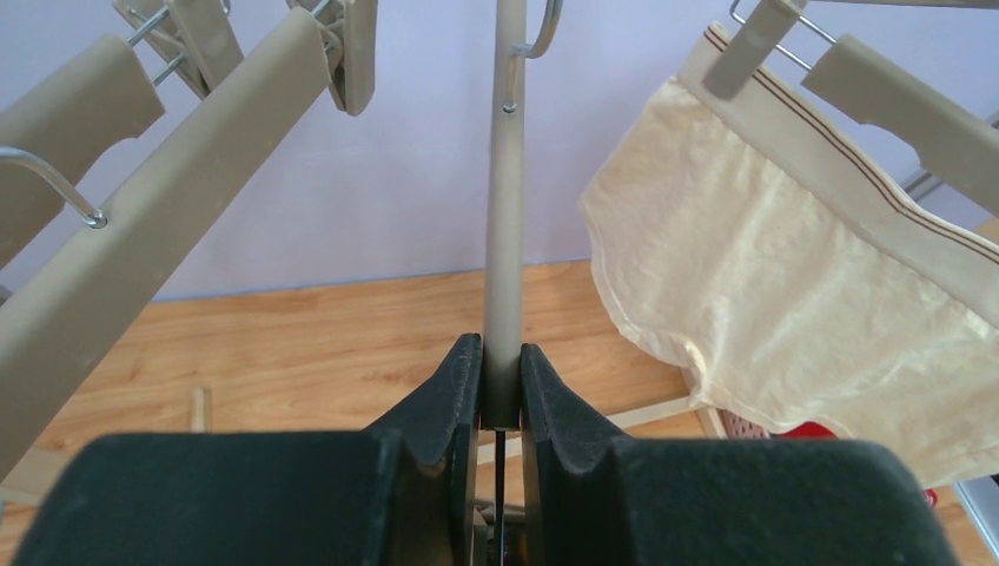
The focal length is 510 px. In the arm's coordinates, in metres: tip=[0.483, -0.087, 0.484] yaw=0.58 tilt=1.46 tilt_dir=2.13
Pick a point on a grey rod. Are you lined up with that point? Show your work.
Grey rod: at (94, 217)
Spot straight below the gripper: (506, 351)
Gap right in the image ≈ -0.101 m
Gap up in the image ≈ 0.006 m
Image right, in the arm's axes = (cos(yaw), sin(yaw)) = (cos(0.58), sin(0.58)) = (0.836, 0.548)
Image up, in the arm's axes = (-sin(yaw), cos(yaw)) = (-0.548, 0.836)
Move = gap right × image right + gap up × image up = -0.101 × (0.836, 0.548) + 0.006 × (-0.548, 0.836) = (-0.088, -0.050) m
Target = tip + move = (0.483, -0.087) + (-0.088, -0.050) = (0.395, -0.137) m
Distance to move = √((-0.088)² + (-0.050)²) = 0.101 m
Lined up (within 0.02 m)? 0.101 ≥ 0.02, so no
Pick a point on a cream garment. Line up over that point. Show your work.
Cream garment: at (781, 276)
Spot straight below the gripper: (506, 351)
Gap right in the image ≈ 0.203 m
Gap up in the image ≈ 0.129 m
Image right, in the arm's axes = (cos(yaw), sin(yaw)) = (cos(0.58), sin(0.58)) = (0.836, 0.548)
Image up, in the arm's axes = (-sin(yaw), cos(yaw)) = (-0.548, 0.836)
Move = gap right × image right + gap up × image up = 0.203 × (0.836, 0.548) + 0.129 × (-0.548, 0.836) = (0.099, 0.219) m
Target = tip + move = (0.483, -0.087) + (0.099, 0.219) = (0.582, 0.132) m
Distance to move = √(0.099² + 0.219²) = 0.240 m
Already lined up (within 0.02 m)? 0.240 ≥ 0.02, so no
